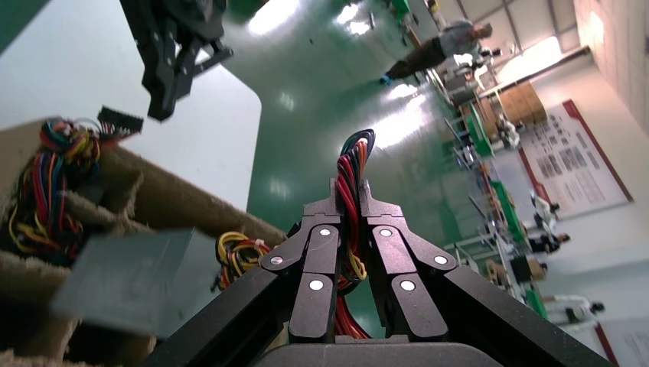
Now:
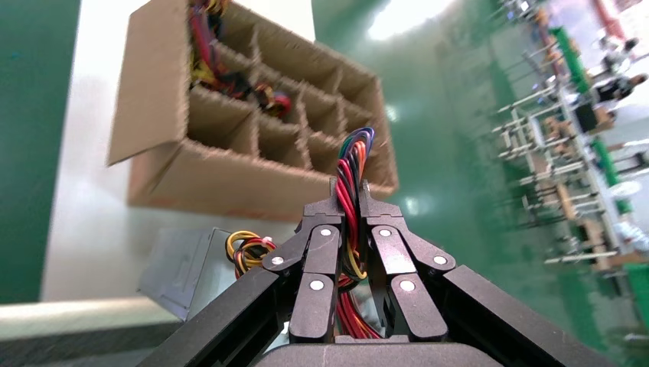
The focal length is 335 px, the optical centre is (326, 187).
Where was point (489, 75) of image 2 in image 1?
[437, 212]
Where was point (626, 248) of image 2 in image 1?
out of view
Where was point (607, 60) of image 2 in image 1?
[537, 217]
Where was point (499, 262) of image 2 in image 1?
out of view
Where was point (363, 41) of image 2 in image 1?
[322, 164]
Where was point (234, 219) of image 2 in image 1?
out of view
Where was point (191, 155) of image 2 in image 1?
out of view
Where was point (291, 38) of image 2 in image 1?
[187, 190]
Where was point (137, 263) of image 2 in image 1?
out of view
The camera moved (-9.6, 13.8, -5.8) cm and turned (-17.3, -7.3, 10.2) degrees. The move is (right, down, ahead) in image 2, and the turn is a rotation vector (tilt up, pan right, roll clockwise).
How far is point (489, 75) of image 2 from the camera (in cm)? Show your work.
In image 1: (437, 212)
Lens distortion: small
Corrected for the turn = (437, 212) rotated by (17.3, 7.3, -10.2) degrees = (485, 82)
Shift in y = 82 - 75 = 7 px, too small to triangulate
Depth ~ 452.9 cm
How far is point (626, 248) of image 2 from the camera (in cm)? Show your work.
In image 1: out of view, so can't triangulate
Depth ~ 330.9 cm
